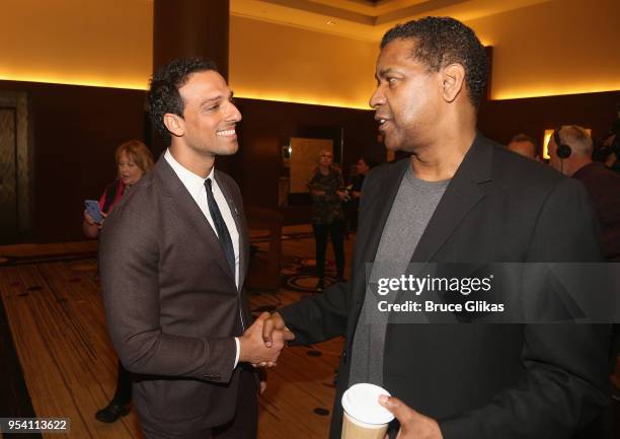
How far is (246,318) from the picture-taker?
2072 millimetres

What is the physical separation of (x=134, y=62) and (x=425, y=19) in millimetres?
9538

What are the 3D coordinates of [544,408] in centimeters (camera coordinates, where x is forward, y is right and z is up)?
(108, 53, -43)

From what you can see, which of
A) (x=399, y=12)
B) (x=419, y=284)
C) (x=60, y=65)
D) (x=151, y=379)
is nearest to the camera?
(x=419, y=284)

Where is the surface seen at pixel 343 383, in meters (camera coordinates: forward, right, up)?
(1.58, 0.11, -0.55)

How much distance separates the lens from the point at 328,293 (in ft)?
6.08

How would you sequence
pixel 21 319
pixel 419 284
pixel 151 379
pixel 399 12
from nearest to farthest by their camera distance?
1. pixel 419 284
2. pixel 151 379
3. pixel 21 319
4. pixel 399 12

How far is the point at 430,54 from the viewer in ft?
4.58

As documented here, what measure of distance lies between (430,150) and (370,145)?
1197cm

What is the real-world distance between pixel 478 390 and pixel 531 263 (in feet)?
1.21

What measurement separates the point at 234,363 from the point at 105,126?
29.4 feet

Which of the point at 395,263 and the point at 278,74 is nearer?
the point at 395,263

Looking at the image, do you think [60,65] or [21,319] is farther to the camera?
[60,65]

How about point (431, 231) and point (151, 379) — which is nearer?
point (431, 231)

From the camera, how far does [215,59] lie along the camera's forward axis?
6.13 meters

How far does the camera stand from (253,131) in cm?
1125

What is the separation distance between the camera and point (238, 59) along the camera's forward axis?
11.1 m

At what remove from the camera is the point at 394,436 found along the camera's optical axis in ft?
4.36

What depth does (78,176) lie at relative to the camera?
9.27 m

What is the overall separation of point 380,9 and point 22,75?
7.63 m

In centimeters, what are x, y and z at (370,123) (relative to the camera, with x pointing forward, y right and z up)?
(1320, 167, 267)

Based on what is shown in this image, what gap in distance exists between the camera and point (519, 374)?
127 centimetres

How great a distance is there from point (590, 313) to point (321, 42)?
1224 centimetres
